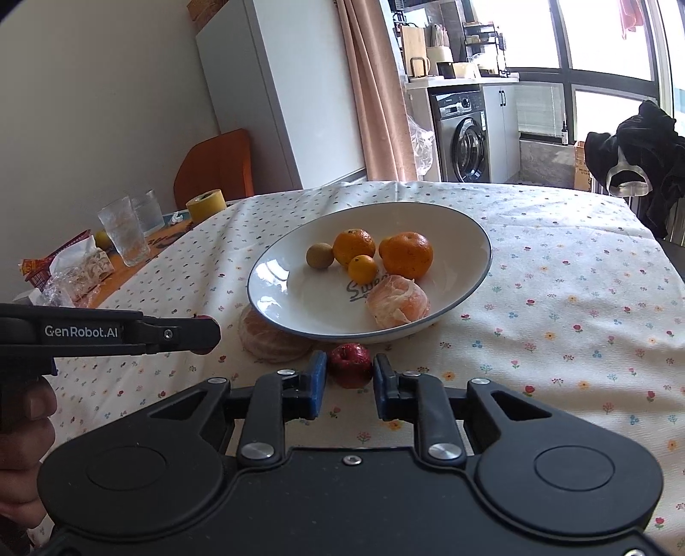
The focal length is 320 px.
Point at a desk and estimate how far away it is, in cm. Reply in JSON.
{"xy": [556, 278], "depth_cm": 23.8}
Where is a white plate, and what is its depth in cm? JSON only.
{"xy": [278, 273], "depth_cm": 29.8}
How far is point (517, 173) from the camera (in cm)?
235.8
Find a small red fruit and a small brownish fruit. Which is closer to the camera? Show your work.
Small red fruit: pixel (350, 364), depth ≈ 12.7 cm
Small brownish fruit: pixel (319, 255), depth ≈ 30.9 cm
Compare the depths: 12.7 < 30.9
Closer: small red fruit
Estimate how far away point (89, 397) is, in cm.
22.3
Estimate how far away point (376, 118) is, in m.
1.160
